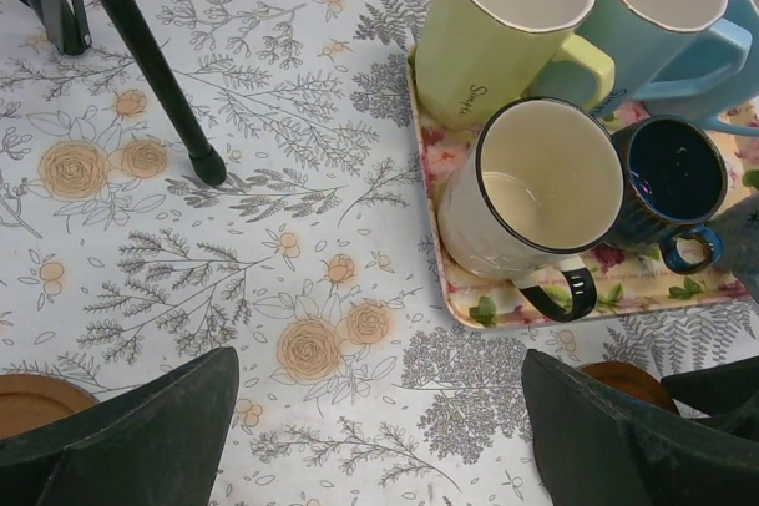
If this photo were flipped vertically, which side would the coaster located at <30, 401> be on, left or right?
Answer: Left
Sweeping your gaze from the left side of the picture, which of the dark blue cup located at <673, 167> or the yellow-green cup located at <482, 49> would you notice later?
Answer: The dark blue cup
